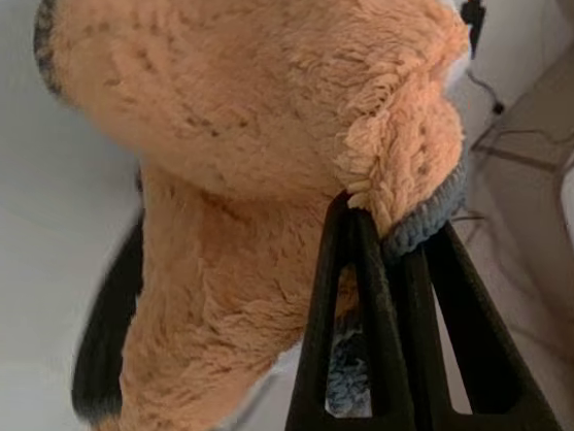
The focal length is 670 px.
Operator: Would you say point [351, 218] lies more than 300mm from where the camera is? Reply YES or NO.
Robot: NO
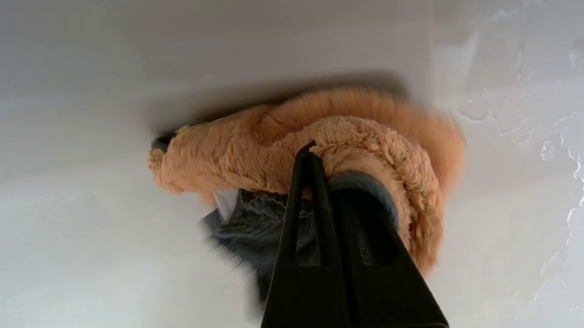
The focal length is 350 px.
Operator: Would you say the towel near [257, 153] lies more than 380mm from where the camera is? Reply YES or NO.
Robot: NO
